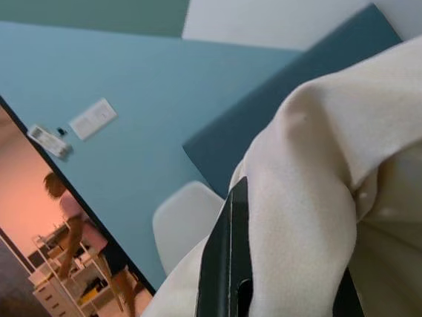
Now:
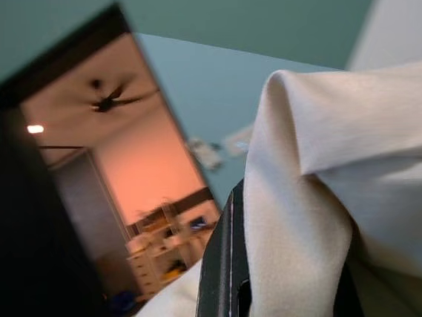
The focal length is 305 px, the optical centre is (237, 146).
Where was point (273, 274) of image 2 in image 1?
moved
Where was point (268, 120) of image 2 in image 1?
moved
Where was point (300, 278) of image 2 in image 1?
moved
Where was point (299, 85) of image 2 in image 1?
moved
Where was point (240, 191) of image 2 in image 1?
on the gripper
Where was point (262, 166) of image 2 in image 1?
moved
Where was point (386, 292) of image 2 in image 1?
on the gripper
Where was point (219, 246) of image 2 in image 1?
on the gripper
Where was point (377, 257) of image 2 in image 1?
on the gripper
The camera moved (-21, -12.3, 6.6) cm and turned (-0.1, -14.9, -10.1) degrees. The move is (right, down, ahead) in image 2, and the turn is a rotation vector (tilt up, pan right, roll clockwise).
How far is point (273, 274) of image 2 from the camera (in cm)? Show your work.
Match in image 1: it moved, so can't triangulate
Depth ~ 6.0 cm
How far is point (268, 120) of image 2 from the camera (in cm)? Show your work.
Match in image 1: it moved, so can't triangulate
Depth ~ 7.0 cm
